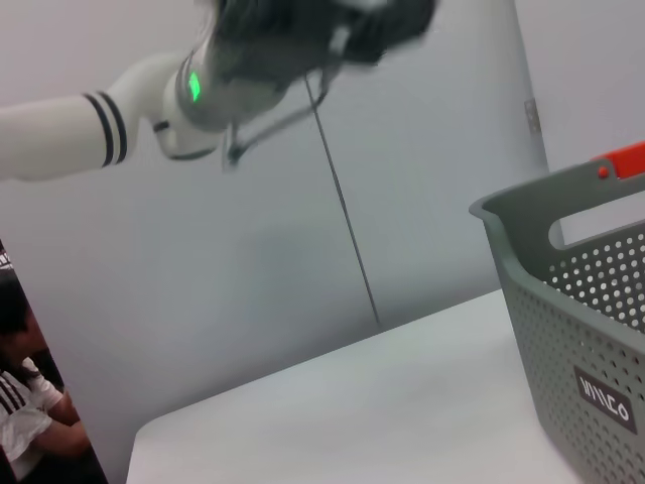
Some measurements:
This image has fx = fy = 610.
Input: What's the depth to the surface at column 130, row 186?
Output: Around 72.7 centimetres.
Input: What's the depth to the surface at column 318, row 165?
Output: Around 77.0 centimetres.
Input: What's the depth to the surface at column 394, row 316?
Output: Around 82.4 centimetres.
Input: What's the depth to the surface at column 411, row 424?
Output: Around 56.5 centimetres.
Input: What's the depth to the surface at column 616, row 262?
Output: Around 51.0 centimetres.
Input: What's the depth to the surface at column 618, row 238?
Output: Around 50.7 centimetres.
